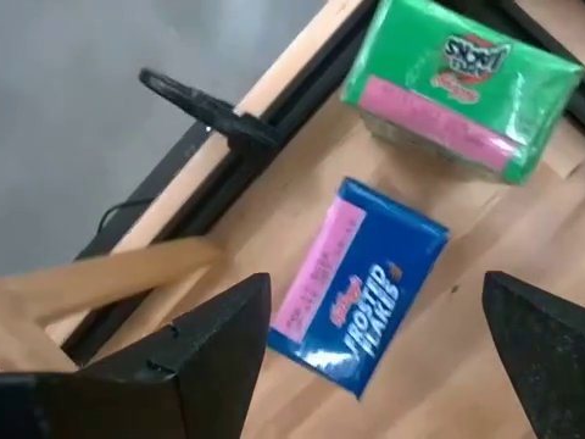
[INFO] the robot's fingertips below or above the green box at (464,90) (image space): below
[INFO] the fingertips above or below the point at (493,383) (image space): above
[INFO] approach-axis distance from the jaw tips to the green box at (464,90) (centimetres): 4.2
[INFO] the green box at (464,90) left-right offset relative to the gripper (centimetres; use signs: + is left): -3.0
